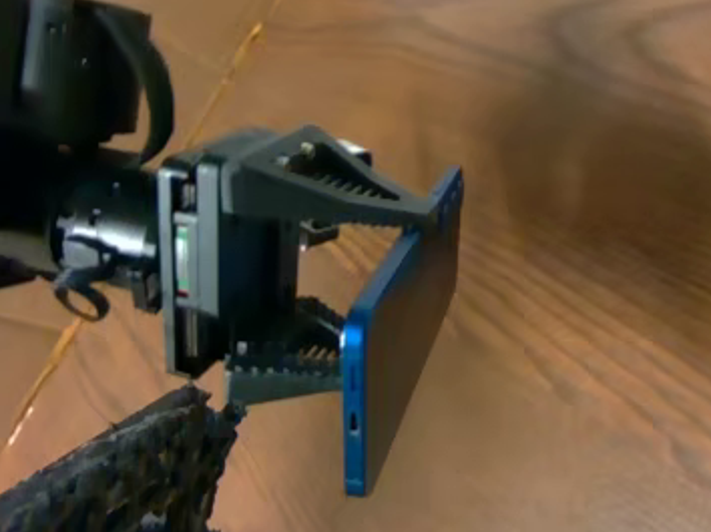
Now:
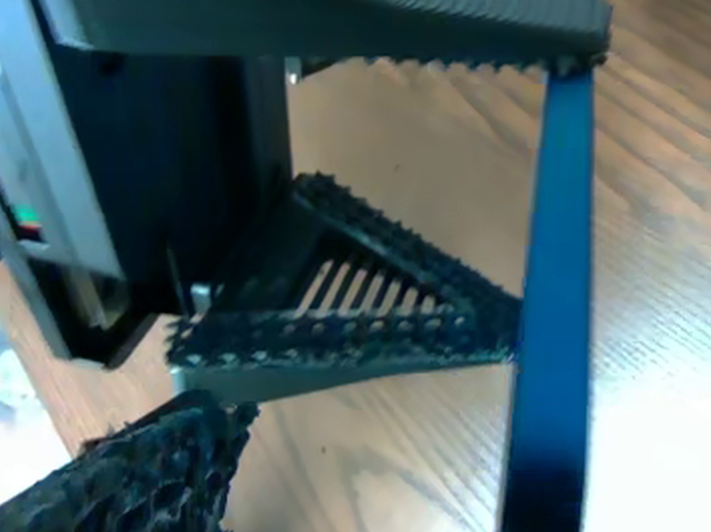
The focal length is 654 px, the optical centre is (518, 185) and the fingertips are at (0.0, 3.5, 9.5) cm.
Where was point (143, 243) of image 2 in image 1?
[227, 304]
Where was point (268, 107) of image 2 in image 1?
[288, 258]
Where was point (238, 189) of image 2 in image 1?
[267, 298]
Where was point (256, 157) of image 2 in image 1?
[279, 281]
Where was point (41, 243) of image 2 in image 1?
[185, 299]
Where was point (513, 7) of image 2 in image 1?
[394, 203]
